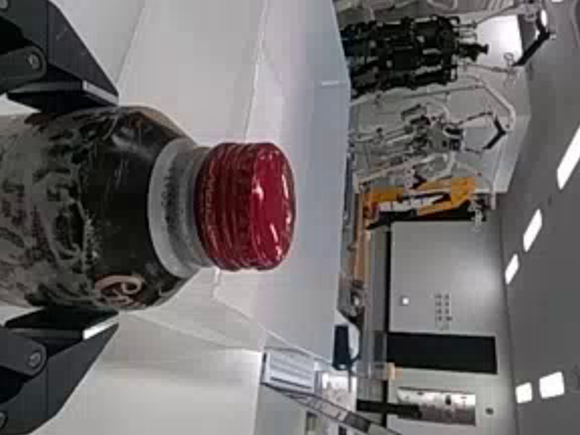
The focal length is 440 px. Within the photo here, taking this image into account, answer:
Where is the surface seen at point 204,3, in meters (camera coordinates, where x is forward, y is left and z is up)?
(0.269, 0.053, 0.133)

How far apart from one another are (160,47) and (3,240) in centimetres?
17.8

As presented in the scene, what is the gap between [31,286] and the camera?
13.2cm

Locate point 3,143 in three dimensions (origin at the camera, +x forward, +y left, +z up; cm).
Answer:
(13.4, 8.7, 2.2)

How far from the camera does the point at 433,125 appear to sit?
375.2 centimetres

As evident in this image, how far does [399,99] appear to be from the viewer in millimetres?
4254

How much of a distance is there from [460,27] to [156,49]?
9.767 feet

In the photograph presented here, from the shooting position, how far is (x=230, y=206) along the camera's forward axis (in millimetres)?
118

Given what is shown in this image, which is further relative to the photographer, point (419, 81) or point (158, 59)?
point (419, 81)

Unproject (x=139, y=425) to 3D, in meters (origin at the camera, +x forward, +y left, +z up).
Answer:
(0.282, 0.095, -0.132)

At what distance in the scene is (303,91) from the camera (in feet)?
1.754

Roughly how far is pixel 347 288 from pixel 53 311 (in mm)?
4401

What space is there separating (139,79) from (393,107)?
168.39 inches

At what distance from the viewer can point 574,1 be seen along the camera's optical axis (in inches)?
171.20

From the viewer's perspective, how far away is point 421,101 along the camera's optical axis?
13.734 feet

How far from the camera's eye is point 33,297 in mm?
136

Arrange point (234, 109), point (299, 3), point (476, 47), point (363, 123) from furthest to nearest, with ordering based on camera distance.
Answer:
point (363, 123)
point (476, 47)
point (299, 3)
point (234, 109)

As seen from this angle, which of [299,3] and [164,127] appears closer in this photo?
[164,127]

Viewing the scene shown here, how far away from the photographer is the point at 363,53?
2802mm

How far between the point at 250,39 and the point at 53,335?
0.594 ft

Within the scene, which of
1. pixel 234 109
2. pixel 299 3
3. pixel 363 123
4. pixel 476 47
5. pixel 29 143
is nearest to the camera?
pixel 29 143

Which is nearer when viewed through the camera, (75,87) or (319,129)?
(75,87)

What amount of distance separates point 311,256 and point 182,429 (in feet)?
0.656
